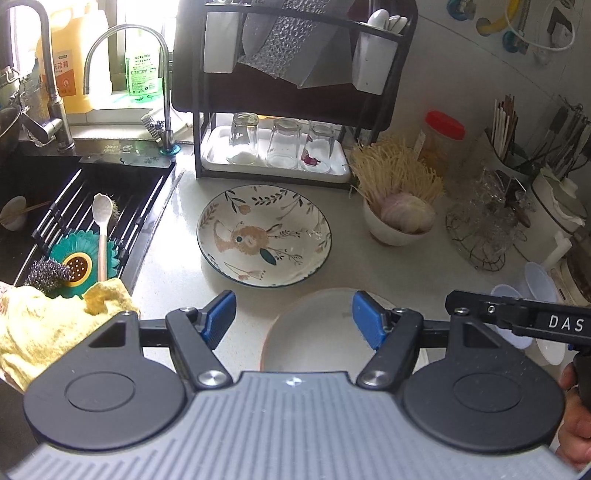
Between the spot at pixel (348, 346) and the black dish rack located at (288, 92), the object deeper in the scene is the black dish rack located at (288, 92).
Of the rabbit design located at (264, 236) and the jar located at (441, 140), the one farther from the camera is the jar.
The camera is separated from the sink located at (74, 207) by 456 mm.
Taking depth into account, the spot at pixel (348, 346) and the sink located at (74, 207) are 591 mm apart.
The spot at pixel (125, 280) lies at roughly 316 mm from the camera.
